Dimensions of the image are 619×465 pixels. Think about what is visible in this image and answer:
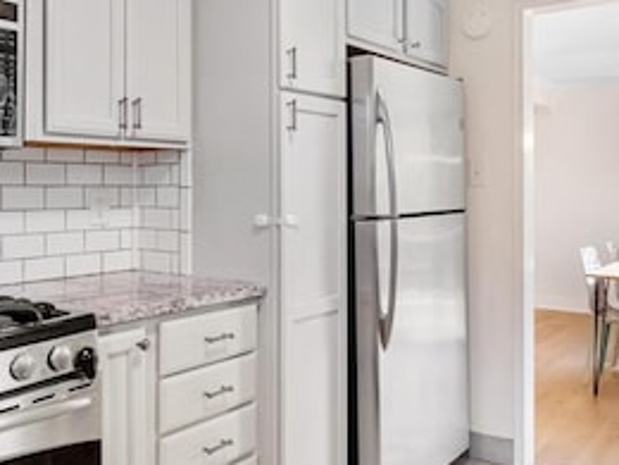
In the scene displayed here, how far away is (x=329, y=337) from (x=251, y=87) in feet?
2.98

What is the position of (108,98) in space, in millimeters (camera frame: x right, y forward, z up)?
(-621, 2140, 413)

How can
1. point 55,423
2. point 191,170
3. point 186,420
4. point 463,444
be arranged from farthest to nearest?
1. point 463,444
2. point 191,170
3. point 186,420
4. point 55,423

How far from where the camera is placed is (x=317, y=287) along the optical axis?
2.46 m

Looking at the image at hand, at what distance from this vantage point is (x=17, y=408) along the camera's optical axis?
1.52 meters

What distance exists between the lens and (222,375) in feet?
7.22

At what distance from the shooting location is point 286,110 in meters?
2.28

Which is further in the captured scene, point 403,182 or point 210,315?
point 403,182

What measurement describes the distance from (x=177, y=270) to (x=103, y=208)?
0.35 meters

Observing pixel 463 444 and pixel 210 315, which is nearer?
pixel 210 315

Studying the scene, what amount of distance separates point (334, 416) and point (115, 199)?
1106 millimetres

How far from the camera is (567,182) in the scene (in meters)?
6.86

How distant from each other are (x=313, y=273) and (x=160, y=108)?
0.75 meters

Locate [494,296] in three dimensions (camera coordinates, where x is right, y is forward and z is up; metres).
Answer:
(0.81, 3.21, -0.27)

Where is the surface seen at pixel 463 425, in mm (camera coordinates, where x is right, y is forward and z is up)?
(664, 3209, -833)

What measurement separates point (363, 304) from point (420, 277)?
34 centimetres

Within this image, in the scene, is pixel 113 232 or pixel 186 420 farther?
pixel 113 232

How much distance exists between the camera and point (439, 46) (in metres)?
3.19

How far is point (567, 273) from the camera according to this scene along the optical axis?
6864mm

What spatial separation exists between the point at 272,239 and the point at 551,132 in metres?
5.33

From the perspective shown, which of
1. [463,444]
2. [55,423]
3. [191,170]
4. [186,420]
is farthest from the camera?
[463,444]

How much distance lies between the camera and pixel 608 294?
4.52 m

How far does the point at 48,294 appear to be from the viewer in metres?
2.15
